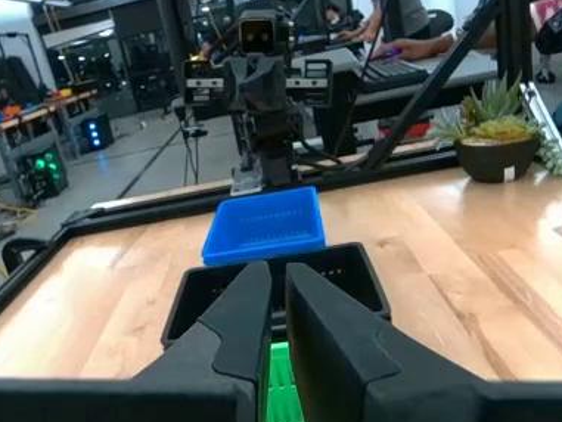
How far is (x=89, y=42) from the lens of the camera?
4645 mm

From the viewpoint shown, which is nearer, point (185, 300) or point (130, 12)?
point (185, 300)

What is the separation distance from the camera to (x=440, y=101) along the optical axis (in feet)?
2.923

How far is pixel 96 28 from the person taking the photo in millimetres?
4603

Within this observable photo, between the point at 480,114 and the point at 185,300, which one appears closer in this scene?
the point at 185,300

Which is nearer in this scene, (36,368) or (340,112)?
(36,368)

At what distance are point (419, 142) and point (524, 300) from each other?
464 mm

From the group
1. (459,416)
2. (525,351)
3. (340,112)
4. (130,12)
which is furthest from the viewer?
(130,12)

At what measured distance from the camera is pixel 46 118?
4547 millimetres

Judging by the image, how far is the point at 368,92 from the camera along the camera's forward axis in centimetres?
97.7

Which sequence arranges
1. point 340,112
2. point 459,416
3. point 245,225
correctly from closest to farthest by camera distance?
1. point 459,416
2. point 245,225
3. point 340,112

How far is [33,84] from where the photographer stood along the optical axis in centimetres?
441.4

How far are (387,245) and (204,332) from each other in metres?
0.489

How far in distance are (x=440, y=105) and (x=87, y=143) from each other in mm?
4795

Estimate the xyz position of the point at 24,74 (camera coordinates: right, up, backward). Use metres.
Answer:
(-2.459, 1.309, -4.318)

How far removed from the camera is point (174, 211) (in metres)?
0.765

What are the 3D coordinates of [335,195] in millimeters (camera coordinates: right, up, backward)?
(79, 23, -727)

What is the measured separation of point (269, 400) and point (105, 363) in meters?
0.189

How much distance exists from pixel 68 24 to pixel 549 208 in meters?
5.127

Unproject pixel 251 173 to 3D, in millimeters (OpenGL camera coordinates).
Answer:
(-53, 65, -824)

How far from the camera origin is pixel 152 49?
4.704 metres

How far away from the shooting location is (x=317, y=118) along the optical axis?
973 millimetres

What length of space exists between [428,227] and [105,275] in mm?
401
